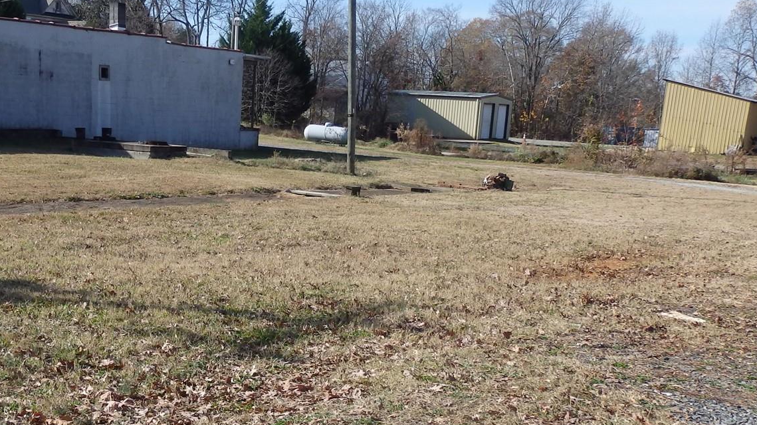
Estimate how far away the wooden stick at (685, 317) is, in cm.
804.6
